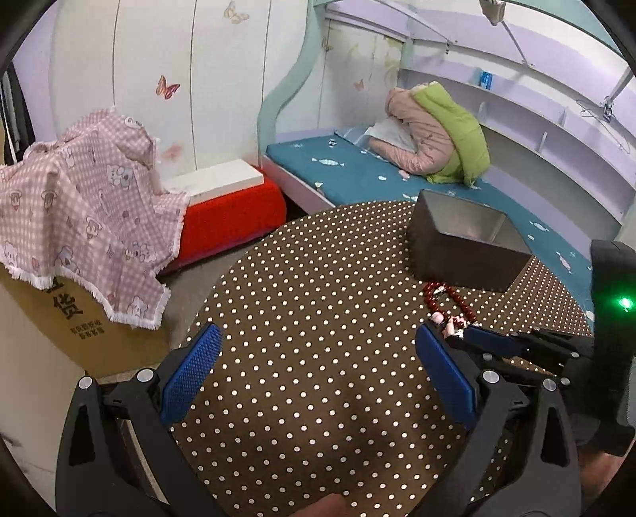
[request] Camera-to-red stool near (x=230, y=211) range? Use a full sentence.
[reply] The z-distance from the camera to the red stool near (x=230, y=211) is 106.9 cm.
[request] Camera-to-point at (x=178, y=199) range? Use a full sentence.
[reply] The z-distance from the camera to the point at (x=178, y=199) is 91.3 cm.
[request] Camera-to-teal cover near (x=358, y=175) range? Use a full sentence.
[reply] The z-distance from the camera to the teal cover near (x=358, y=175) is 111.1 cm.
